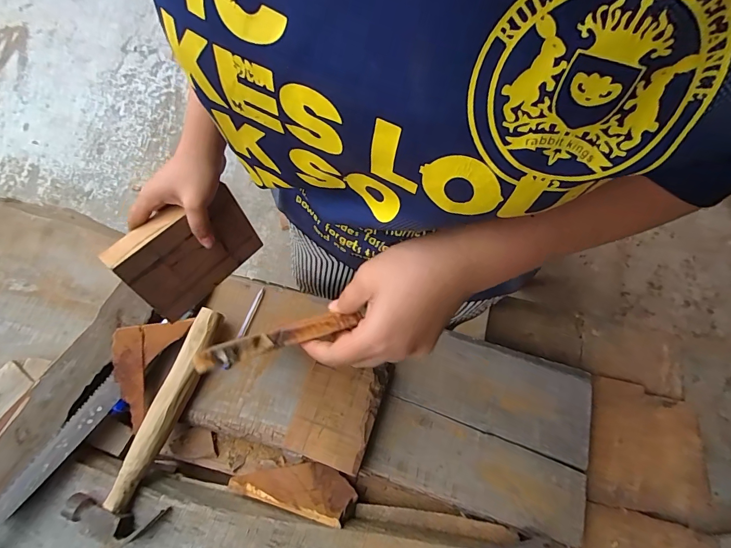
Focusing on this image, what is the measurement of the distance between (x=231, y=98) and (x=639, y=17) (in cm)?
18.3

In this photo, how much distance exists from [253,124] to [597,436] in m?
0.610

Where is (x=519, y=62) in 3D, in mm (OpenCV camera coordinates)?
(56, -76, 137)

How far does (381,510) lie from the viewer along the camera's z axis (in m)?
0.517

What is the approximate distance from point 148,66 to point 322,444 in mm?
1969

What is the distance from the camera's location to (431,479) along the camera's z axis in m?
0.520

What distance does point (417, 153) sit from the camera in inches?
6.90

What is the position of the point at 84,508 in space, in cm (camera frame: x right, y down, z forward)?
(-35.2, 29.3, 49.3)

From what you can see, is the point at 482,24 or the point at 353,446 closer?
the point at 482,24

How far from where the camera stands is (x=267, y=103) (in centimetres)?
19.7

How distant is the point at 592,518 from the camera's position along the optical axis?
1.714ft

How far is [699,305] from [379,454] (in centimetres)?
142.9

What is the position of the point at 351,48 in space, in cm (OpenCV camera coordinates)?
(-0.6, -9.3, 15.6)

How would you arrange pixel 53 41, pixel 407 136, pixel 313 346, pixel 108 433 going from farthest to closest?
pixel 53 41
pixel 108 433
pixel 313 346
pixel 407 136

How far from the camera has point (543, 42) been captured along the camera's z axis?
0.132 meters

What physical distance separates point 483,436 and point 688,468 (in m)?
0.280

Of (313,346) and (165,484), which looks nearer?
(313,346)

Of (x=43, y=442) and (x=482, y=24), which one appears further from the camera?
(x=43, y=442)

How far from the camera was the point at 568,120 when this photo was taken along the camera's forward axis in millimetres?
146

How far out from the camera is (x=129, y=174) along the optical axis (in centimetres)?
152.5

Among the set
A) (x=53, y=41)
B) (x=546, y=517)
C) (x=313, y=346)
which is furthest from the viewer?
(x=53, y=41)

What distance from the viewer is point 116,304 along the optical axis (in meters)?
0.570

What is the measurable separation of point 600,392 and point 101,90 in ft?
7.093
